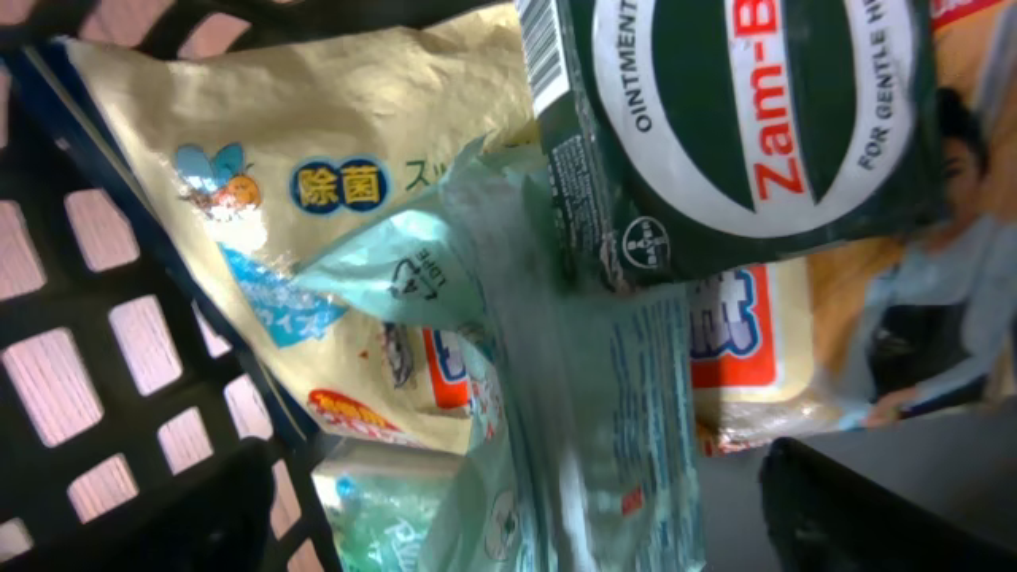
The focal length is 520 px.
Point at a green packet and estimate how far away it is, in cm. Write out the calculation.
Pixel: (736, 112)
Endpoints: (545, 146), (933, 114)
Size in pixels = sqrt((933 - 545)^2 + (146 - 114)^2) = 389 px
Real size: about 6.2 cm
Depth = focal length * real size / size in pixels = 520 * 6.2 / 389 = 8.3 cm
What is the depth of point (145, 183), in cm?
11.4
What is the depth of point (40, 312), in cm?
11.6
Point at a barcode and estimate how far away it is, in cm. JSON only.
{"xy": [537, 65], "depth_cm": 9.2}
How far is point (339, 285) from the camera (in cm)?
9.9
